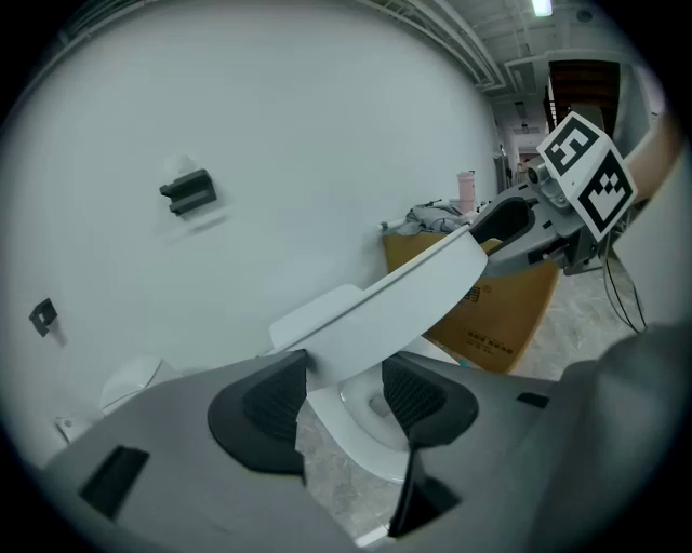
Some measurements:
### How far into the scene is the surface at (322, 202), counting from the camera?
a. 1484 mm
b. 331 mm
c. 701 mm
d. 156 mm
c

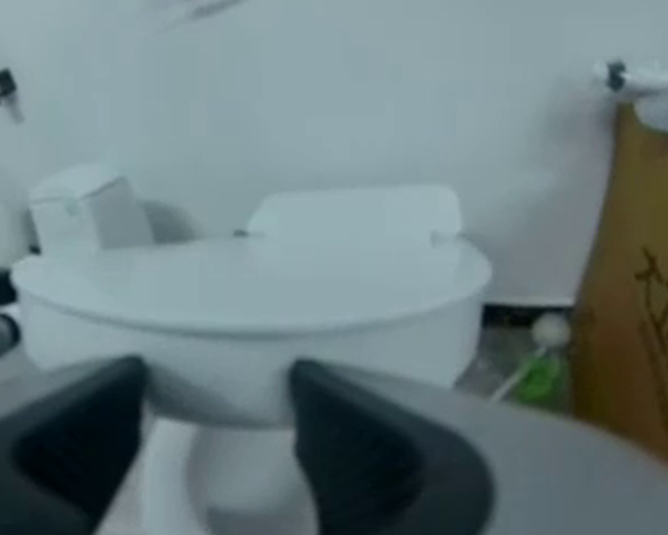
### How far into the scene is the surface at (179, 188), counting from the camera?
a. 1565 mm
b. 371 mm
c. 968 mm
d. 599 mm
c

